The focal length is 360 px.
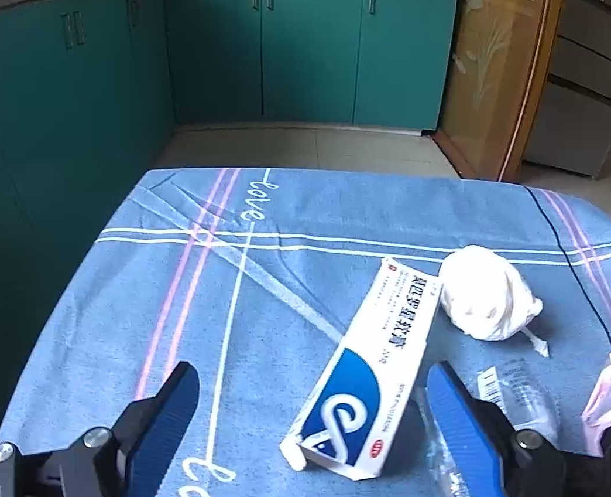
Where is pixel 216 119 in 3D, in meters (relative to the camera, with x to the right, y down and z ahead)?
(-0.426, -0.622, 1.626)

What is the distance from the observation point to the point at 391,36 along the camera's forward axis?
4.477ft

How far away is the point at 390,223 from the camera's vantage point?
11.82 inches

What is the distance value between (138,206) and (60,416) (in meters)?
0.206

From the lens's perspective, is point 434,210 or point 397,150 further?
point 397,150

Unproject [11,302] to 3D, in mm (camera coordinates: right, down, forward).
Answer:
(-621, 100, 565)

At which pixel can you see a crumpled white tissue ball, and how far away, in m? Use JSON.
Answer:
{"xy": [487, 301], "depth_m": 0.179}

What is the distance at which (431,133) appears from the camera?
1716 millimetres

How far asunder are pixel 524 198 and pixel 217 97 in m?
1.519

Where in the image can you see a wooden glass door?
[502, 43]

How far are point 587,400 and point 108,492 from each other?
10.20 inches

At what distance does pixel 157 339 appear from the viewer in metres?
0.204

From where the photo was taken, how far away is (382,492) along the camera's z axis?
0.140 metres

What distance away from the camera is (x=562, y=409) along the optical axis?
16.5 centimetres

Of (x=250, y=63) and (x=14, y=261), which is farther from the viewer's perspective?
(x=250, y=63)

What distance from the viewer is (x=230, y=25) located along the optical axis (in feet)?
4.335

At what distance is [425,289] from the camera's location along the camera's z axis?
0.209m

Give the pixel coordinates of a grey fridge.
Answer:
(596, 43)

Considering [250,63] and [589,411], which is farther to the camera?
[250,63]

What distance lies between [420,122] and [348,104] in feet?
1.226
